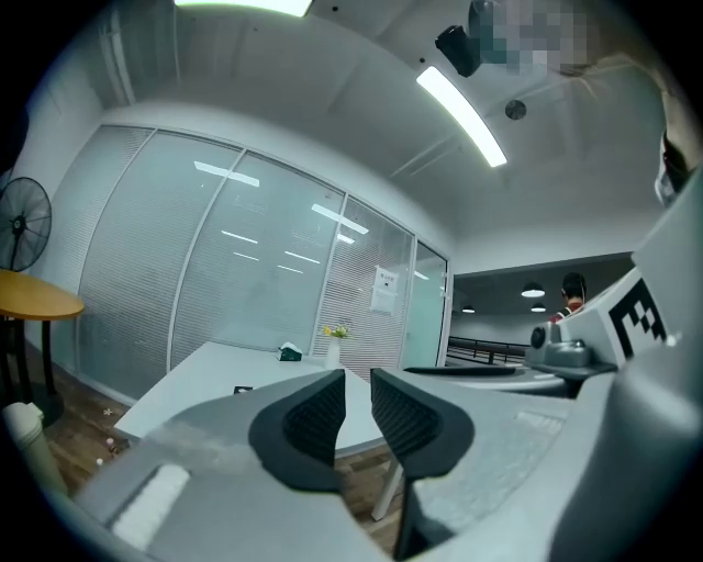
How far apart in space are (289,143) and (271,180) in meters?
0.536

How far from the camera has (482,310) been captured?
163.61 inches

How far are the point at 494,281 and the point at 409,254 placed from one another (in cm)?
393.6

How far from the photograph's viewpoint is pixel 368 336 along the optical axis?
1.577 meters

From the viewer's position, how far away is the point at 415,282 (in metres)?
2.057

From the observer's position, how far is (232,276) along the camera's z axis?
103.4 centimetres

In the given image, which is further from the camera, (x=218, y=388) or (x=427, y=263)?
(x=427, y=263)

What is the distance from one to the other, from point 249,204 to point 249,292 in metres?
0.697

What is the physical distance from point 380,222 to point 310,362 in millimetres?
1569

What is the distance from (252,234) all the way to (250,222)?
0.101 meters

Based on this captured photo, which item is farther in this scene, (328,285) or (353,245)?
(353,245)

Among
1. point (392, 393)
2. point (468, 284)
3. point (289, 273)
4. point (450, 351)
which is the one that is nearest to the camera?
point (392, 393)

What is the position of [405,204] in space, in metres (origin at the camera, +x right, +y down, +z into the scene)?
(0.704, -1.063, 2.072)

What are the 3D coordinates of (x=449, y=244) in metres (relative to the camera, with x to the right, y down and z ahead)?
(1.643, -0.665, 2.577)

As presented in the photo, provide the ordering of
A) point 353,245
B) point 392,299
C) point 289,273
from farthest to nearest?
point 392,299 → point 353,245 → point 289,273

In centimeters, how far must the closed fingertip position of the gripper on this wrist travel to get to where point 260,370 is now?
90.1

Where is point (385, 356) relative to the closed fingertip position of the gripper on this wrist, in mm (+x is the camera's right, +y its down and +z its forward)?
(323, 729, 1554)

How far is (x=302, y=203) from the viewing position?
4.441 ft

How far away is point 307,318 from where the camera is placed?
129.7cm

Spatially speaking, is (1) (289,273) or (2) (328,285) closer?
(1) (289,273)

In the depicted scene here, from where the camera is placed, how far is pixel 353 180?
1663 mm

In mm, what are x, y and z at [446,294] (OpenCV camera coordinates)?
(1439, 185, 2382)

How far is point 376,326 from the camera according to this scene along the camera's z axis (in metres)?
1.635

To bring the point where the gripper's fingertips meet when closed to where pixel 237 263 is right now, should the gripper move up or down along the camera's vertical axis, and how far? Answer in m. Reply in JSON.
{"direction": "up", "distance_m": 0.191}

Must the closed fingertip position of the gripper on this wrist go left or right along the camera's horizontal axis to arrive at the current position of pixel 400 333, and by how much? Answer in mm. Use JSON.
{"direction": "right", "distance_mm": 519}

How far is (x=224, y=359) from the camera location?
0.719 meters

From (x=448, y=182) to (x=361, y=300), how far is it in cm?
245.8
